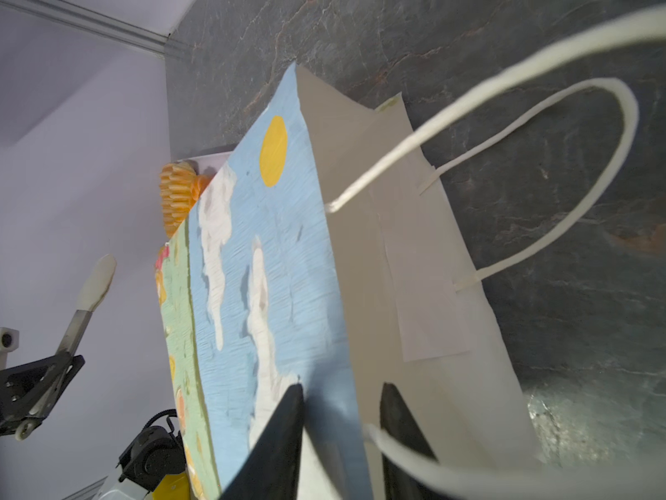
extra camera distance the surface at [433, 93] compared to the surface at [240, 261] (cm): 3.6
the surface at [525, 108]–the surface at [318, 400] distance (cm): 16.6
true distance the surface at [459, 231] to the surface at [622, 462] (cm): 12.9
